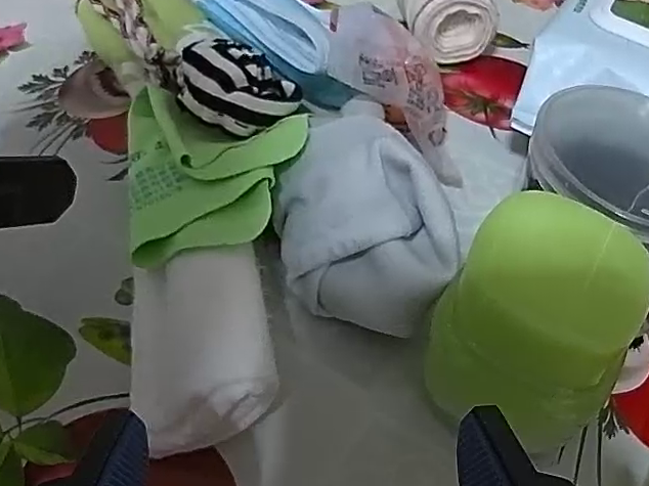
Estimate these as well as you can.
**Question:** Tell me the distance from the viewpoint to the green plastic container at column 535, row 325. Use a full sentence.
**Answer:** The green plastic container at column 535, row 325 lies at roughly 13.4 centimeters from the camera.

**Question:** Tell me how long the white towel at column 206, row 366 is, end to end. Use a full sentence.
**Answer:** The true length of the white towel at column 206, row 366, not its pixel size, is 5.7 centimeters.

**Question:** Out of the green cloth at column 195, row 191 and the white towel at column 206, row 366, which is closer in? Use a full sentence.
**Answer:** Between the green cloth at column 195, row 191 and the white towel at column 206, row 366, the one that comes first in depth is the white towel.

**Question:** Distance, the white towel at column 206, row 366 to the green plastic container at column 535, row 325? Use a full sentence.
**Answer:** The vector from the white towel at column 206, row 366 to the green plastic container at column 535, row 325 has a length of 8.3 centimeters.

